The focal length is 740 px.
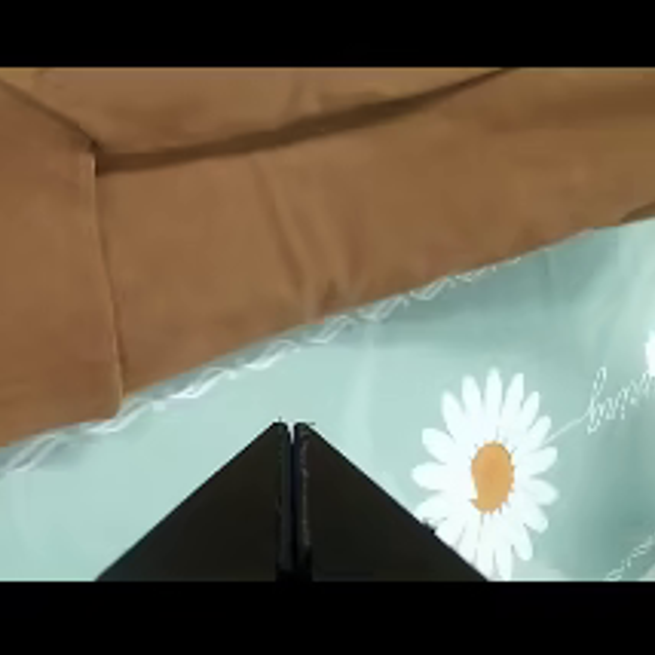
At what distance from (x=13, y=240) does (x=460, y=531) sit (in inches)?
10.85

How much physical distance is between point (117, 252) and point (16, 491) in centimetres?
9.6

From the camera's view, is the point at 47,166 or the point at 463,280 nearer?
the point at 47,166

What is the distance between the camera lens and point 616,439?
0.503 m

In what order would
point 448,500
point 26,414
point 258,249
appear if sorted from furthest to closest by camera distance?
point 448,500, point 258,249, point 26,414

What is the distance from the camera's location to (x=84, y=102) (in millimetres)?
273

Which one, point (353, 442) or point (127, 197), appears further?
point (353, 442)

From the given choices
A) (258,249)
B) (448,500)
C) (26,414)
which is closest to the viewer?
(26,414)

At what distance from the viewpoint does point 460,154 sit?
0.407m

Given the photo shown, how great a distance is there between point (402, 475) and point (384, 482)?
13mm

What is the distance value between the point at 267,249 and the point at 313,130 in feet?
0.206

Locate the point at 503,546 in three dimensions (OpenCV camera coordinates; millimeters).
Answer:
(102, 127, 427)

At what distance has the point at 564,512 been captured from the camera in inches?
18.28

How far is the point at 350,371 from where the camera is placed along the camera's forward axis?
0.358 metres

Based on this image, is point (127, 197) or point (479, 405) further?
point (479, 405)

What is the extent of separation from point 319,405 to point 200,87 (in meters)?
0.151

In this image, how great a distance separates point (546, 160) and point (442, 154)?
0.078m

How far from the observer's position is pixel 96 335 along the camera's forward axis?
0.278m

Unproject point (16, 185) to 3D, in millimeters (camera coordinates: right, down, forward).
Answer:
(-111, -51, 259)

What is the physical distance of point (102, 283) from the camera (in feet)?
0.918

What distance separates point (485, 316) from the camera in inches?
16.57

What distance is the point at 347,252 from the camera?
14.07 inches

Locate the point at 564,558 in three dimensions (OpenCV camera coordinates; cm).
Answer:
(14.8, 14.5, 46.3)
